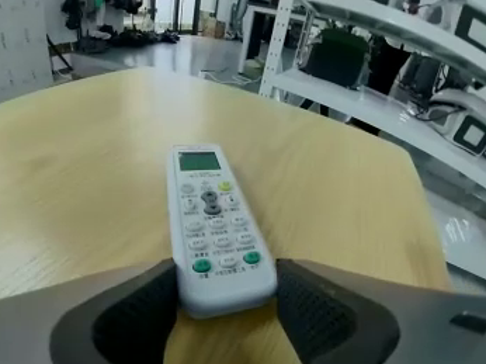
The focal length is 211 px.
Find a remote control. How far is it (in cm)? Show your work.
Location: (214, 218)
Endpoints: (171, 235), (256, 224)
Size in pixels = √((256 − 171)² + (235 − 224)²) = 86 px
Physical size ≈ 4.3 cm
Depth = focal length × physical size ÷ size in pixels = 211 × 4.3 ÷ 86 = 10.5 cm
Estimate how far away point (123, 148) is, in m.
0.20
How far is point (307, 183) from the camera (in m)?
0.19
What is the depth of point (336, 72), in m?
0.90
